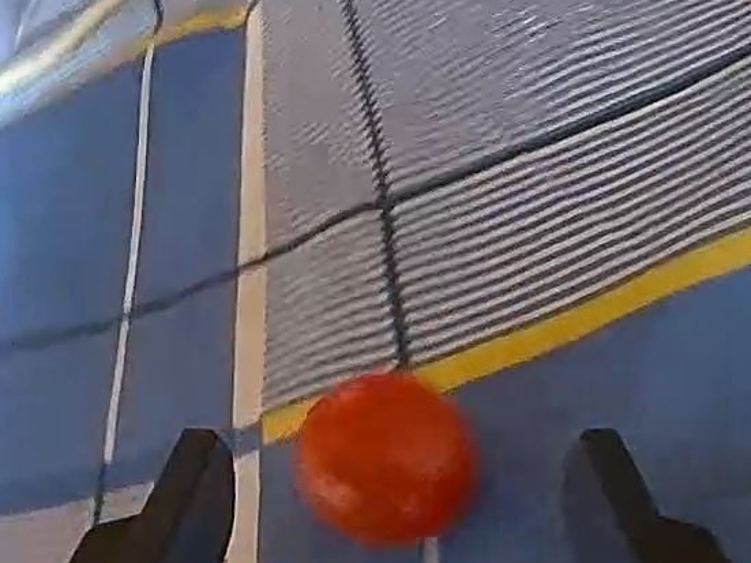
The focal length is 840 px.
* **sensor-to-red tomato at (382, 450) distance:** 0.127 m
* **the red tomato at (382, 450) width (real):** 0.030 m
